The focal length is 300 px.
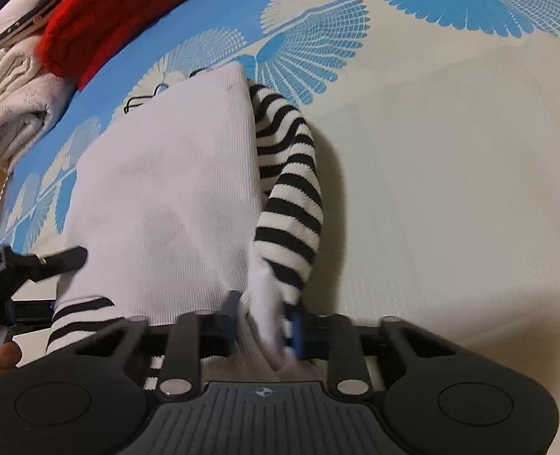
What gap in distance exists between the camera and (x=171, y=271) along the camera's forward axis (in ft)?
0.529

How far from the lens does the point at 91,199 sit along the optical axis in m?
0.220

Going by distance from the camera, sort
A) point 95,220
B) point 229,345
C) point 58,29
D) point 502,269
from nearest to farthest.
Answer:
1. point 229,345
2. point 502,269
3. point 95,220
4. point 58,29

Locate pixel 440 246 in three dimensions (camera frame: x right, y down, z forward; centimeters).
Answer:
(9.1, 1.0, 15.3)

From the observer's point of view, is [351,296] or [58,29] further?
[58,29]

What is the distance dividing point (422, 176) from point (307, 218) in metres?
0.085

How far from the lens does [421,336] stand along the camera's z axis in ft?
0.255

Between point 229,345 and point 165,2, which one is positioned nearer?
point 229,345

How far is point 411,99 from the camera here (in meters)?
0.196

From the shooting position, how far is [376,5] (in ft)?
0.837

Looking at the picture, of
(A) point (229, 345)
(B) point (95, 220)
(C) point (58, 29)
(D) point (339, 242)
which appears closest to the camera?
(A) point (229, 345)

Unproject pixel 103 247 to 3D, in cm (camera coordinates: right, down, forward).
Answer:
(-12.6, 1.4, 18.9)

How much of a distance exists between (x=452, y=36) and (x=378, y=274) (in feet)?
0.738

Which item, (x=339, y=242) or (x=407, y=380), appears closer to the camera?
(x=407, y=380)

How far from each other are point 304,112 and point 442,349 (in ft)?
0.699

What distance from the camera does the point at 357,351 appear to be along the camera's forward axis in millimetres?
74

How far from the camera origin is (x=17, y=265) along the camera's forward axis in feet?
0.543

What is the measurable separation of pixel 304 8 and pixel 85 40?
0.663 m

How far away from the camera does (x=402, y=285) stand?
156mm

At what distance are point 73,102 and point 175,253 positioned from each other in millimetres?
879

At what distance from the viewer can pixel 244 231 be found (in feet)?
0.515

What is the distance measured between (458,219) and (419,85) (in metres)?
0.114

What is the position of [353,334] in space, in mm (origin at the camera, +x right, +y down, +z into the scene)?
(22, 32, 85)
